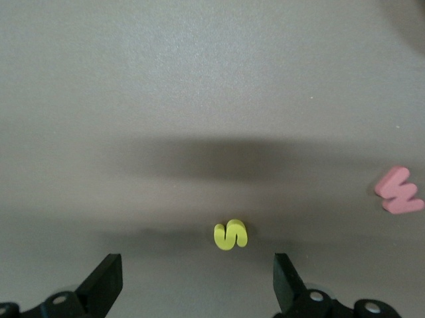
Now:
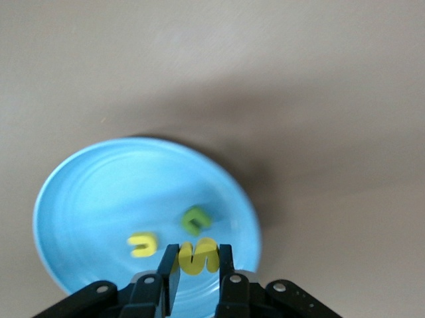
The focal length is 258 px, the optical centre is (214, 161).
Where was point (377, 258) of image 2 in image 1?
[20, 240]
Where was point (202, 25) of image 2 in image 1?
out of view
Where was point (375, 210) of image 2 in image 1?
[16, 174]
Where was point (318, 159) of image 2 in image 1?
out of view
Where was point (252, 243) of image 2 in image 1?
out of view
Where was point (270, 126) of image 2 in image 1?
out of view
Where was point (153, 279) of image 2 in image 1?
on the gripper
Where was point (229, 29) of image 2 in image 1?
out of view
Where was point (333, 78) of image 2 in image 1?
out of view
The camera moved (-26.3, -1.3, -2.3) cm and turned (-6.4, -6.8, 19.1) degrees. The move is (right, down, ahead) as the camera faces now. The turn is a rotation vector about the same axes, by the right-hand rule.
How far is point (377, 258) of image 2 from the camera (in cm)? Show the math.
Match in image 1: (20, 240)
Lens distortion: small
Corrected for the turn = (20, 240) rotated by (6.4, 6.8, -19.1) degrees = (97, 253)
Disparity in x = 97 - 377 = -280 px
Pixels from centre = 97 - 214 = -117 px
Depth = (focal length * move right - pixels from centre * move ahead) / disparity = (258 * (-26.3) - (-117) * (-2.3)) / (-280) = (-6785.4 - 269.1) / (-280) = -7054.5 / (-280) = 25.2 cm
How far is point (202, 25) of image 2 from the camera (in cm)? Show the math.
Match in image 1: out of view, so can't triangulate
Depth ~ 18.7 cm
